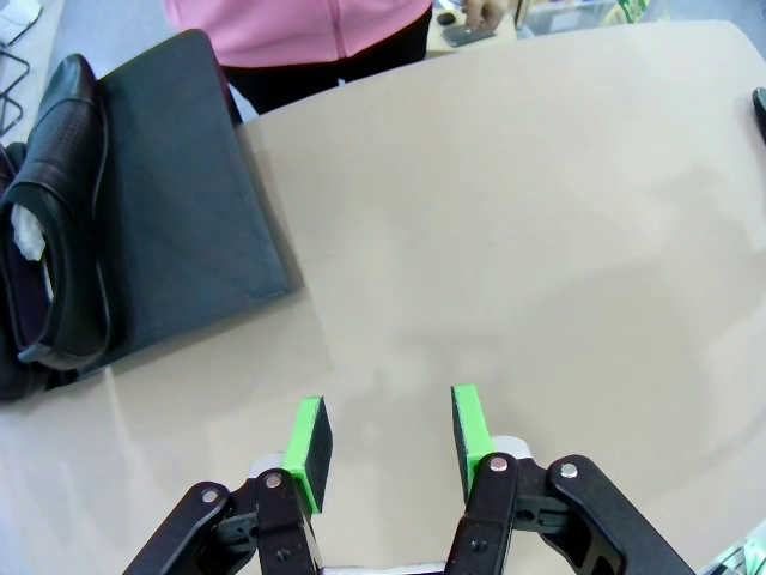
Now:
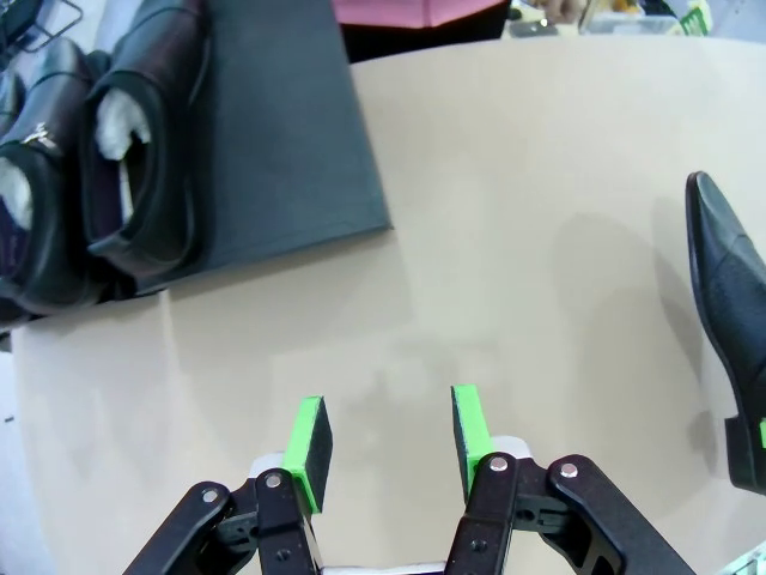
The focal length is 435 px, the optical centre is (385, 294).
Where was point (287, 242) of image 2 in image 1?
[198, 319]
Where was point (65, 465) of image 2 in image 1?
[49, 532]
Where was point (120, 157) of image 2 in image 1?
[38, 258]
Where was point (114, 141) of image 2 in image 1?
[30, 245]
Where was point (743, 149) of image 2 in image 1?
[677, 140]
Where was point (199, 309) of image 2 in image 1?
[139, 381]
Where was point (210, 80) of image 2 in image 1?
[112, 165]
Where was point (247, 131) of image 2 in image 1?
[149, 213]
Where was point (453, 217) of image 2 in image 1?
[362, 266]
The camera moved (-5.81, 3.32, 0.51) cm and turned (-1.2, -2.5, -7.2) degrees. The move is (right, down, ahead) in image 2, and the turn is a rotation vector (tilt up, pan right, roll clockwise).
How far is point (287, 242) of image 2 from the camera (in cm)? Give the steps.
In image 1: (198, 319)
Lens distortion: too large to triangulate
Depth by eye ≈ 31.2 cm
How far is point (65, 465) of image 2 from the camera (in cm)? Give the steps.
In image 1: (49, 532)
Lens distortion: too large to triangulate
Depth by eye ≈ 35.4 cm
